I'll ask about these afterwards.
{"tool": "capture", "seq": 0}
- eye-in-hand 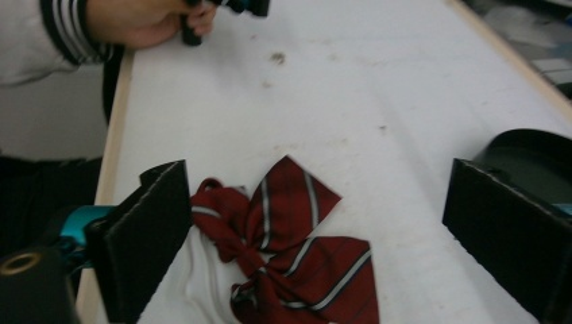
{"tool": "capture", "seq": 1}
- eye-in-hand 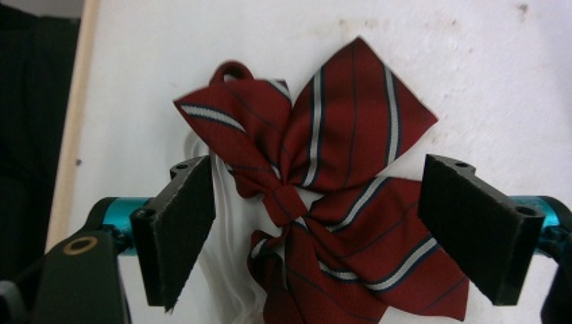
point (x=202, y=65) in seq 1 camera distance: 16.1 cm.
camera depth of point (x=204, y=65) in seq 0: 34.4 cm.
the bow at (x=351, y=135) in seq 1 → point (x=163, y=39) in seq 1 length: 11.7 cm.
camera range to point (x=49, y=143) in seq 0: 101.3 cm.
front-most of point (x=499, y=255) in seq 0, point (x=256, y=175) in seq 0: Point (x=499, y=255) in seq 0.
